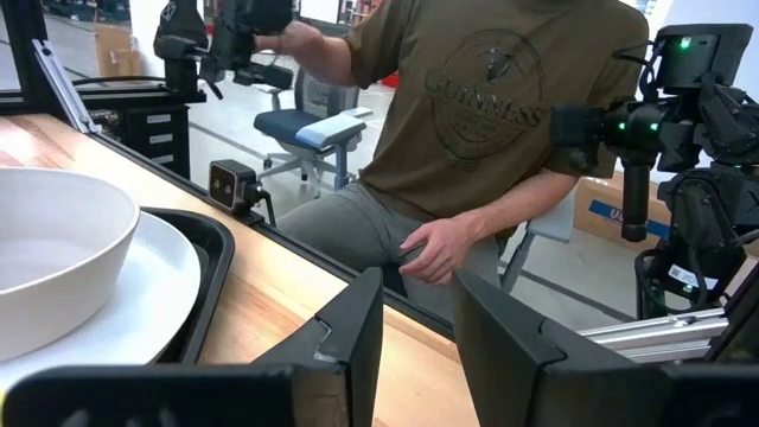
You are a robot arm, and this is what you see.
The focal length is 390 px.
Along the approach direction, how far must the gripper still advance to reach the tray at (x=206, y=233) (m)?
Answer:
0.237m
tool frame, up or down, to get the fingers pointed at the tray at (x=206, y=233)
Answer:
down
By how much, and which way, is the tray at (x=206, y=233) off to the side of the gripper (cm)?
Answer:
left 17.7cm
